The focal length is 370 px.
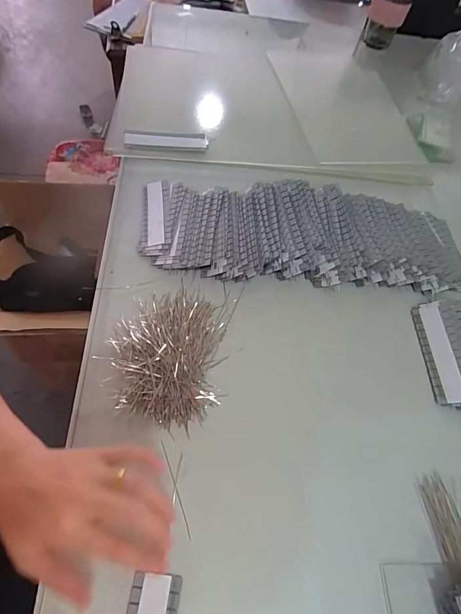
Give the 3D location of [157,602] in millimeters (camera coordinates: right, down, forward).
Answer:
(-58, 234, 282)

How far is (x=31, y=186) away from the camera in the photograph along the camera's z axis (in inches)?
30.95

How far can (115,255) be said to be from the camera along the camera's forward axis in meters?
0.474

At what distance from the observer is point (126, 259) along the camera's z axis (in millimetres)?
475

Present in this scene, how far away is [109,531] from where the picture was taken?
0.262 metres

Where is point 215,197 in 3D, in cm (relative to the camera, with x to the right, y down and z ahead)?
(-2.1, -15.2, 52.3)

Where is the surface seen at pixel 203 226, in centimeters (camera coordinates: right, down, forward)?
(-3.6, -10.6, 49.4)

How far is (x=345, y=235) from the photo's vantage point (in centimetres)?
51.3

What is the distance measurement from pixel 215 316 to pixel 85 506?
0.237 metres

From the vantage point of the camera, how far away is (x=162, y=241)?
0.483 m

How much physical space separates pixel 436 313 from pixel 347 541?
292 millimetres

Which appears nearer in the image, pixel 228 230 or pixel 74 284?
pixel 228 230

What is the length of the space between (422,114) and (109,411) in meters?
0.891

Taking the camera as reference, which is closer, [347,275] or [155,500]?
[155,500]

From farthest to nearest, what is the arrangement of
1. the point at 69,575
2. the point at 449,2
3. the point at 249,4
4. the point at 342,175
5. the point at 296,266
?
the point at 249,4 > the point at 449,2 > the point at 342,175 > the point at 296,266 > the point at 69,575

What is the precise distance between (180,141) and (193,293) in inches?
11.19

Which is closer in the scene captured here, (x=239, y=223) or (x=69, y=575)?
(x=69, y=575)

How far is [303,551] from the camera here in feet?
1.121

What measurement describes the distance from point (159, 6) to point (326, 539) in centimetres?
121.5

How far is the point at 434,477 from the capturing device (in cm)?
36.6

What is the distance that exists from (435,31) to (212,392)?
1288mm

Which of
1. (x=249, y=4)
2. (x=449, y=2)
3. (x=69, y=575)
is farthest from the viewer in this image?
(x=249, y=4)

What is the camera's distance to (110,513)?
0.868ft
